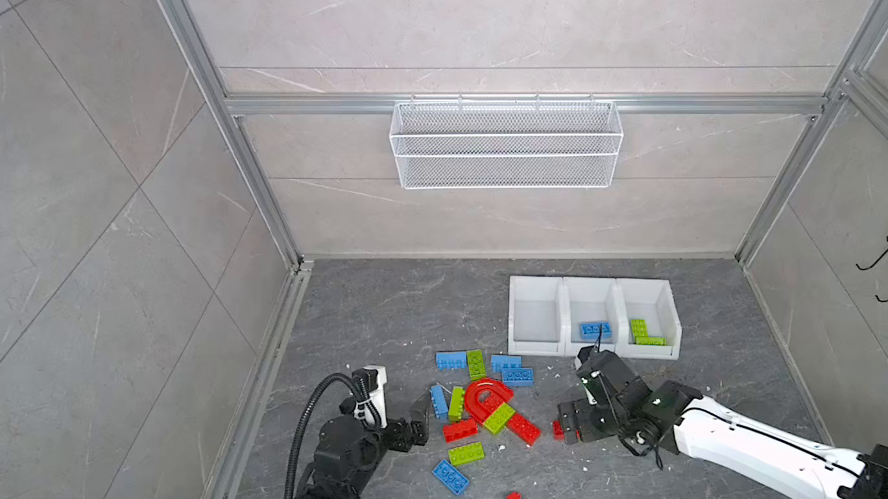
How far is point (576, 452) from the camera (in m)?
0.903
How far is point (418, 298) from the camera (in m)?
1.151
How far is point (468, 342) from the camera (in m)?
1.066
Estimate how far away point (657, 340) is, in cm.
105.2
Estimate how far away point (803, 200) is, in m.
1.062
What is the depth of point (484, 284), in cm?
118.2
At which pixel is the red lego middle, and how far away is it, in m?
(528, 431), 0.915 m
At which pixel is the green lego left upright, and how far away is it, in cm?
(456, 406), 93.8 cm
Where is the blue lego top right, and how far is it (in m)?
(514, 377), 0.987 m
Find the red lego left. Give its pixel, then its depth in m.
(464, 428), 0.919 m
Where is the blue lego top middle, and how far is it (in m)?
(498, 362), 0.996 m
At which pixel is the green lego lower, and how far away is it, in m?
(477, 449), 0.899 m
